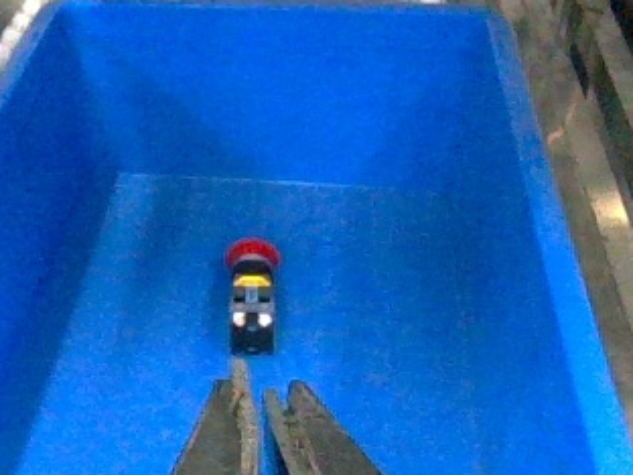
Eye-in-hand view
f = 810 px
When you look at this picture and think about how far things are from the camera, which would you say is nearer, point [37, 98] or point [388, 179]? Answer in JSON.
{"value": "point [37, 98]"}
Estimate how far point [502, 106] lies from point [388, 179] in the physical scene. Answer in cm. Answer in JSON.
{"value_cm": 17.8}
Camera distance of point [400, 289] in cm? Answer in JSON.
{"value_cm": 61.1}
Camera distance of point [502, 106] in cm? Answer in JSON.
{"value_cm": 53.0}
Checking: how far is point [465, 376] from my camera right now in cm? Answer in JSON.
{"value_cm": 54.9}
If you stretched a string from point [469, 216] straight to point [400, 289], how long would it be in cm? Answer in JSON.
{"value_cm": 7.2}
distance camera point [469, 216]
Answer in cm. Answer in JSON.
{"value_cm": 60.3}
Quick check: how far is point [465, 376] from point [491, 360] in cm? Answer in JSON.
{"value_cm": 5.6}
